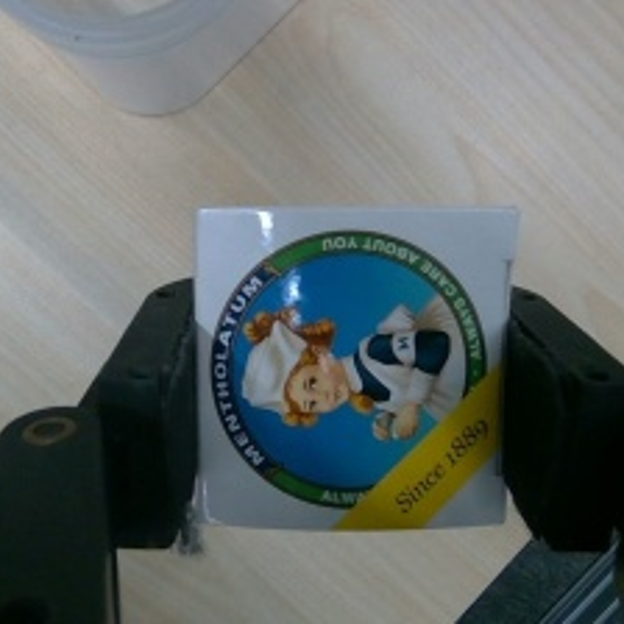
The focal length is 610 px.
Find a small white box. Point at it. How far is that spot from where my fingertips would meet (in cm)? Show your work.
Where the fingertips would meet: pixel (336, 324), depth ~ 11.2 cm
Small white box: pixel (352, 296), depth ~ 8.5 cm
Forward = object depth - fingertip depth = 8.5 - 11.2 = -2.7 cm
Right of the fingertips ~ 0.0 cm
Down from the fingertips ~ -0.5 cm
Total distance = sqrt(forward**2 + right**2 + down**2) = sqrt((-2.7)**2 + 0.0**2 + (-0.5)**2) = 2.7 cm
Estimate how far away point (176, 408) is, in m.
0.078
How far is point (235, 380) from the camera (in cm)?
8.7
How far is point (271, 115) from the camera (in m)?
0.238
